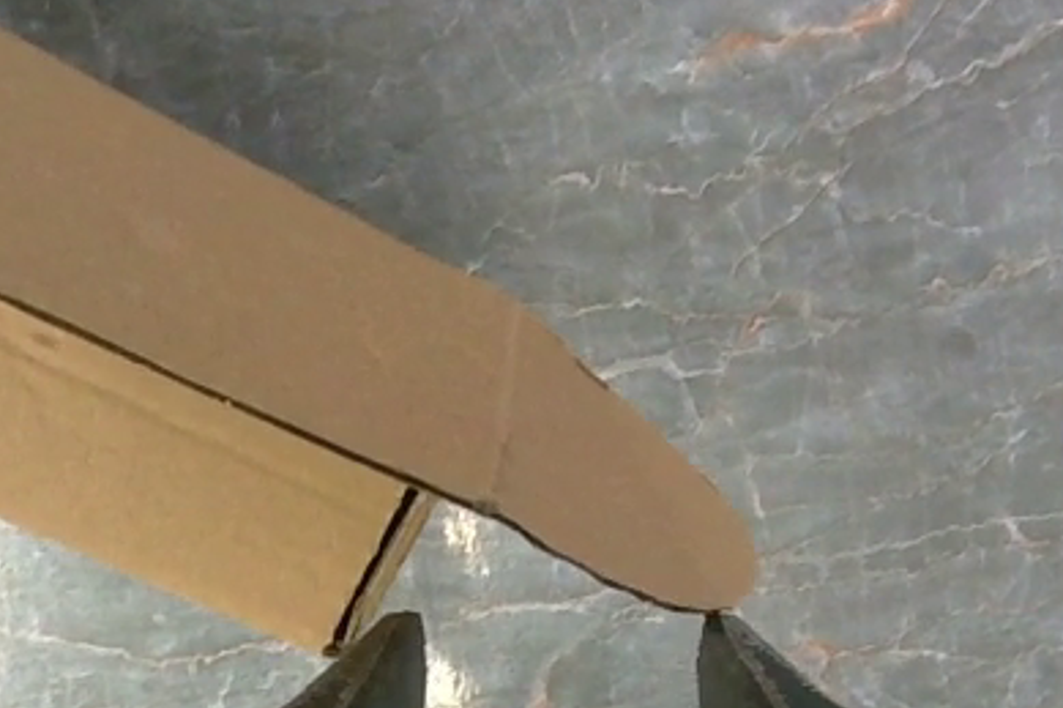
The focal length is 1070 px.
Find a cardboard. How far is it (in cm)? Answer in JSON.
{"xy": [230, 441], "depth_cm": 15.4}
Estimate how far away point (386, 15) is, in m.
0.319
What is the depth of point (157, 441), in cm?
15.2
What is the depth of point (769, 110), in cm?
34.6
